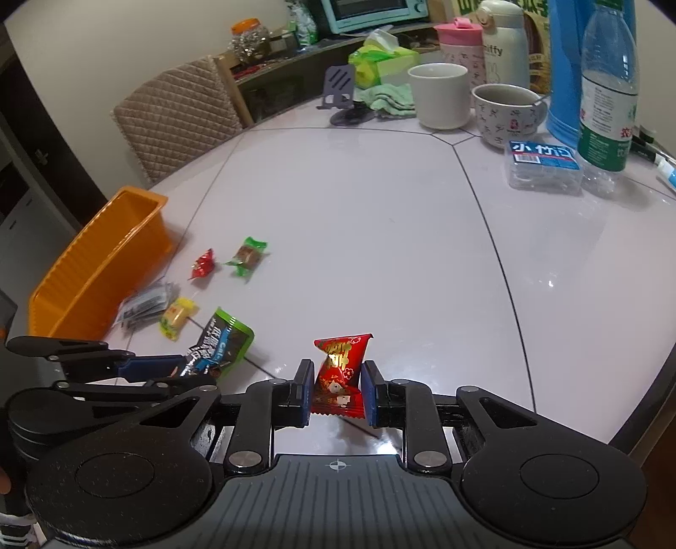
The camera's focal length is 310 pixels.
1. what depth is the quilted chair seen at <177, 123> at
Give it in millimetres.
About 942 mm from the camera.
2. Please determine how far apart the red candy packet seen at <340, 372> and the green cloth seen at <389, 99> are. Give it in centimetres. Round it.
My estimate is 45 cm.
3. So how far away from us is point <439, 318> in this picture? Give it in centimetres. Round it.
Roughly 23 cm.
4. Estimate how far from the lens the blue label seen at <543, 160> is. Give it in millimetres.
The camera is 254 mm from the blue label seen at <543, 160>.
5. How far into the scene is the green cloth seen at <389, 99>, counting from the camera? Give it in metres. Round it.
0.42 m from the camera.
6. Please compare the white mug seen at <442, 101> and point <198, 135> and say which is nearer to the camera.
The white mug seen at <442, 101>, by the look of it.
